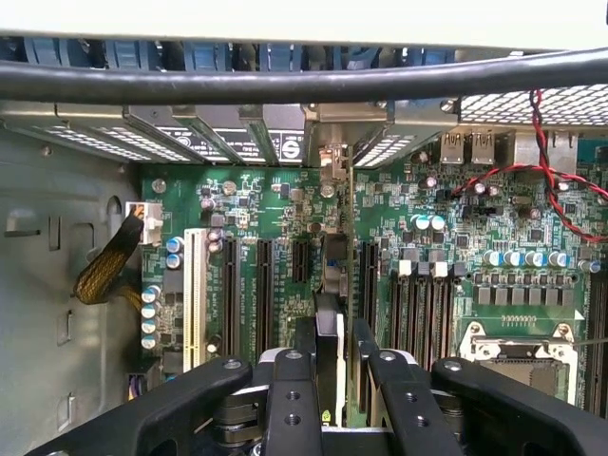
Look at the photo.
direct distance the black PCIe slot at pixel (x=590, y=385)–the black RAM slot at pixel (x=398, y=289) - 13.7 centimetres
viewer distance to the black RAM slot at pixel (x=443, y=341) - 22.6 centimetres
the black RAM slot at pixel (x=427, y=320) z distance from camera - 22.5 centimetres
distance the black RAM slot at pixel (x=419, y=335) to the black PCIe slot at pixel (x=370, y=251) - 6.1 centimetres
